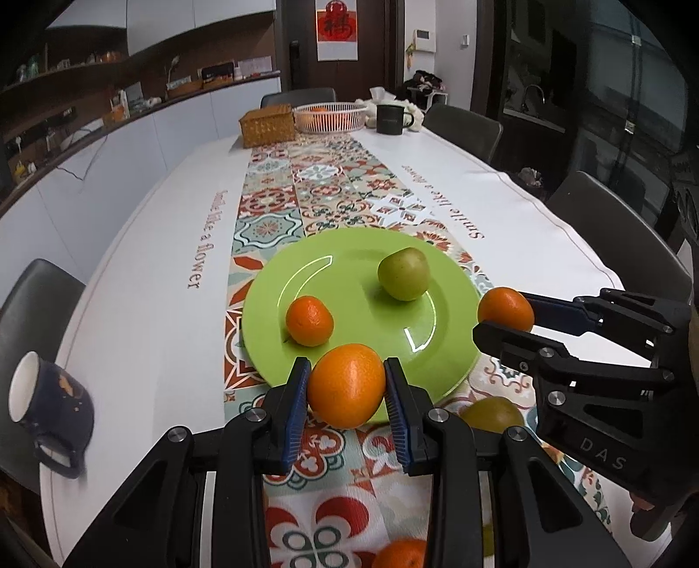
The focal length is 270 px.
The camera's distance to the green fruit near (402, 279) comes out to 22.9 centimetres.
Out of the wicker box near (268, 124) and the smaller orange near (505, 308), the one further from the camera is the wicker box.
Straight-line distance, the wicker box near (268, 124) to the surface at (446, 262): 67.3 centimetres.
Looking at the green plate near (362, 261) and the surface at (444, 210), the one further back is the surface at (444, 210).
The surface at (313, 276) sits 27.7 centimetres from the camera.
